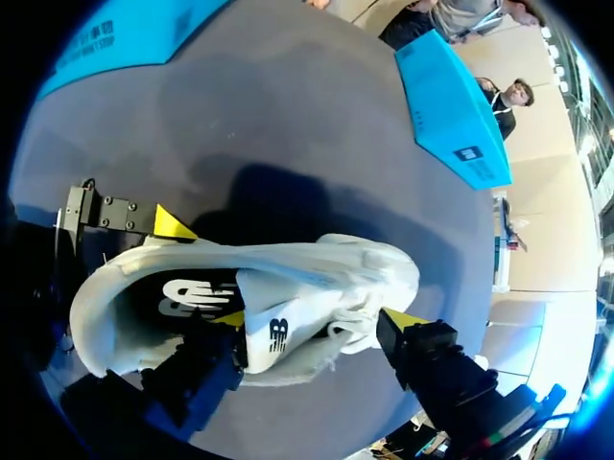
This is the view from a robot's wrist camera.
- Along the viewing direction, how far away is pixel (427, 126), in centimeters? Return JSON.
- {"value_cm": 28.6}
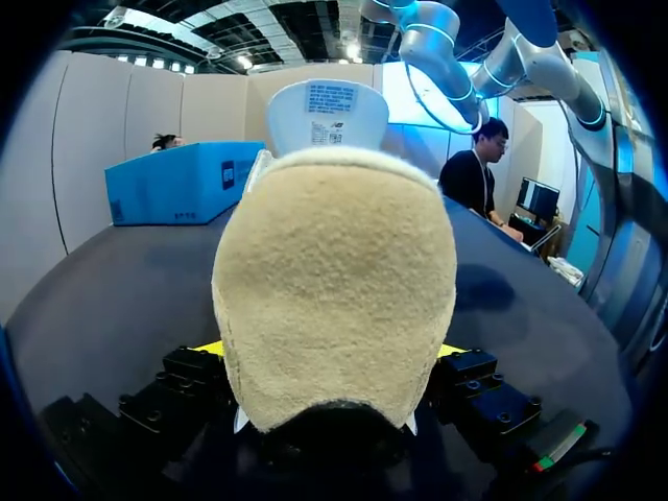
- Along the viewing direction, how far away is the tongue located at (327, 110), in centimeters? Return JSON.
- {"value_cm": 12.7}
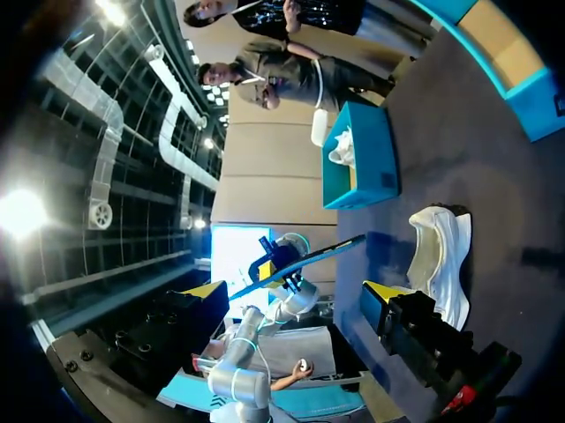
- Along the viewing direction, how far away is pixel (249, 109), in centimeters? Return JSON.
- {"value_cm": 228.0}
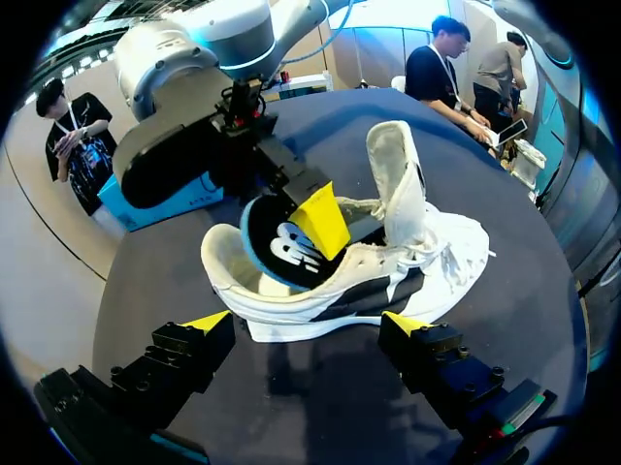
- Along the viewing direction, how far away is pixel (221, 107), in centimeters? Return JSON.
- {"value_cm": 9.9}
